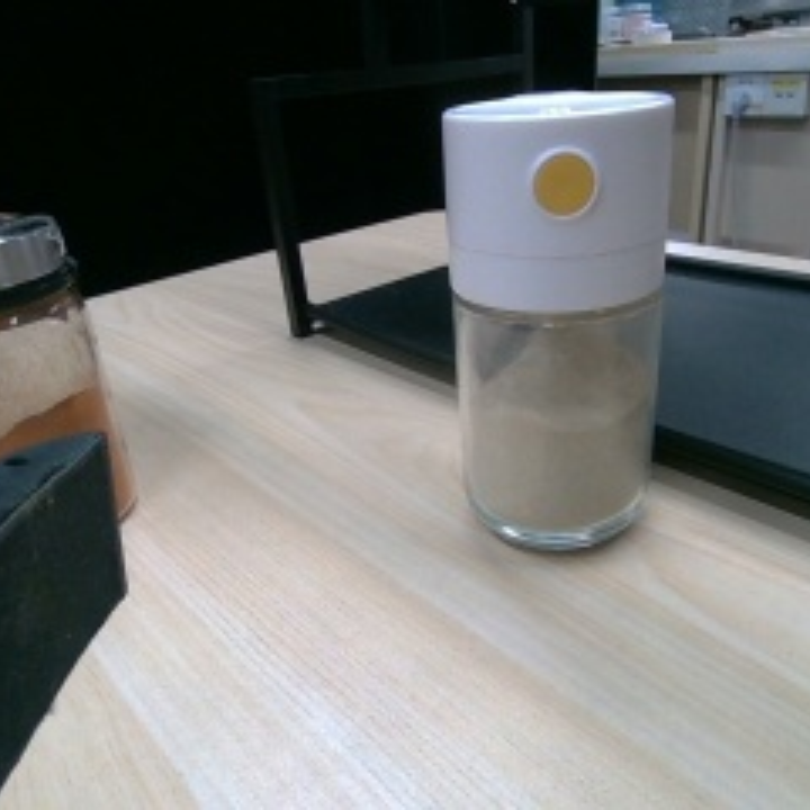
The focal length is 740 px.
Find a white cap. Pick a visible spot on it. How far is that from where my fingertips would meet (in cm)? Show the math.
Where the fingertips would meet: at (462, 447), depth ≈ 11.2 cm
White cap: at (555, 156), depth ≈ 17.4 cm
Ahead = object depth − fingertip depth = 17.4 − 11.2 = 6.2 cm
Right of the fingertips ≈ 2.7 cm
Down from the fingertips ≈ -6.5 cm
Distance = √(ahead² + right² + down²) = √(6.2² + 2.7² + (-6.5)²) = 9.4 cm
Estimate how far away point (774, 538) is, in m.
0.22
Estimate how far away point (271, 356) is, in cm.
39.4
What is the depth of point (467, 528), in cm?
23.9
